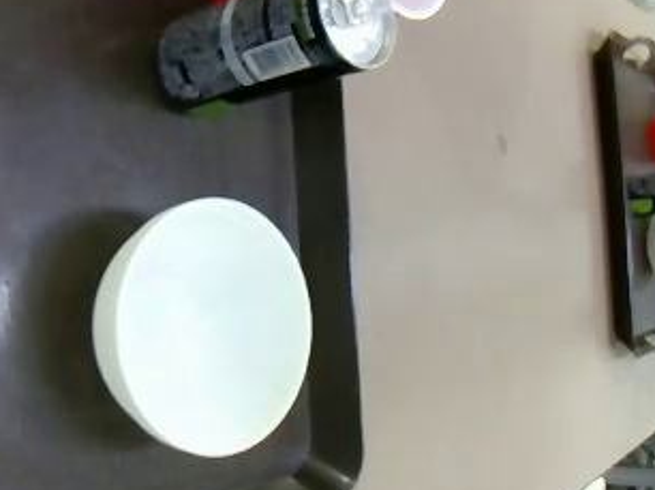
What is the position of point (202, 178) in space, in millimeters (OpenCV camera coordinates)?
(-68, -36, 419)

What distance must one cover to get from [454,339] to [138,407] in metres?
0.371

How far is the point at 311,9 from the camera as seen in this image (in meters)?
0.312

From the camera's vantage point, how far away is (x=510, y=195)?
0.717m

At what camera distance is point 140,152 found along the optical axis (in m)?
0.387

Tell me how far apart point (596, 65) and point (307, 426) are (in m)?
0.673

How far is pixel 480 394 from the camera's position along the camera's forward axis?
25.86 inches

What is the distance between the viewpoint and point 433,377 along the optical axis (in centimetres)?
59.6

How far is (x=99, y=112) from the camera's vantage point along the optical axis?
368mm

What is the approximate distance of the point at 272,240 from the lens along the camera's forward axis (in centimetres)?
37.6

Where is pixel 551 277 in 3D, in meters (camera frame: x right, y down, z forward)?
(0.230, 0.032, 0.777)

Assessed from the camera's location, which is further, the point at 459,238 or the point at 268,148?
the point at 459,238

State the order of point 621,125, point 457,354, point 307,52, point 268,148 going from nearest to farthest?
point 307,52
point 268,148
point 457,354
point 621,125

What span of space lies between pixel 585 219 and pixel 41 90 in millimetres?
678

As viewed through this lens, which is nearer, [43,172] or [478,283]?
[43,172]

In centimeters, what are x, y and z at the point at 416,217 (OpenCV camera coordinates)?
(6.8, -2.2, 59.2)

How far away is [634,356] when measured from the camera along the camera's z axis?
0.987 meters

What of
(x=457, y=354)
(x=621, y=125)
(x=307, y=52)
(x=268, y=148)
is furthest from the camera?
(x=621, y=125)

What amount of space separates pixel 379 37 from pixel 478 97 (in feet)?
1.210

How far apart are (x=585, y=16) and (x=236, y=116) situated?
657 millimetres

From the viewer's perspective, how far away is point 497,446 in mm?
668

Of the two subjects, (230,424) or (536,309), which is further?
(536,309)

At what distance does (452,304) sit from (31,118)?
0.393m
